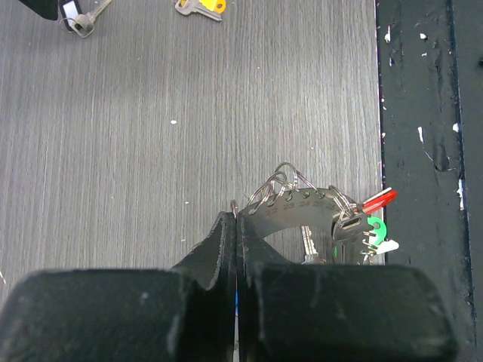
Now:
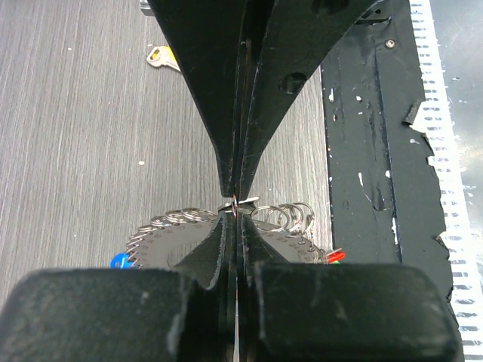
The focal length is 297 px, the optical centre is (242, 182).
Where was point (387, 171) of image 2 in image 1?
[455, 124]
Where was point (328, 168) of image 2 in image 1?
[381, 122]
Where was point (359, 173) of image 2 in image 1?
[419, 128]
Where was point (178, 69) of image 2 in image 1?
[209, 16]
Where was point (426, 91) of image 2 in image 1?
out of view
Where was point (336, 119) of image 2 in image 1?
[393, 64]
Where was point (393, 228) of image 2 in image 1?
[459, 191]
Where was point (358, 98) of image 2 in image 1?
[423, 36]
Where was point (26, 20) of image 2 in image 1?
out of view
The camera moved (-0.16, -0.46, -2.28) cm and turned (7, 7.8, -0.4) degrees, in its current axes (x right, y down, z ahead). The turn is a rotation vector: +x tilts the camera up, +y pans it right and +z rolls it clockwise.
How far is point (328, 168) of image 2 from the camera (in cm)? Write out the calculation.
In image 1: (381, 122)
Lens distortion: small
With the camera's turn undone = (381, 122) rotated by (-7, -7.8, 0.4) degrees = (333, 162)
Disparity in y = 162 − 168 = -6 px, too small to triangulate
Estimated depth ≈ 29.4 cm
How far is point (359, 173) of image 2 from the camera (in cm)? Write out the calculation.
In image 1: (419, 128)
Lens distortion: small
With the camera's turn undone = (419, 128) rotated by (-7, -7.8, 0.4) degrees = (366, 168)
Disparity in x = 366 − 359 = 7 px, too small to triangulate
Estimated depth ≈ 29.1 cm
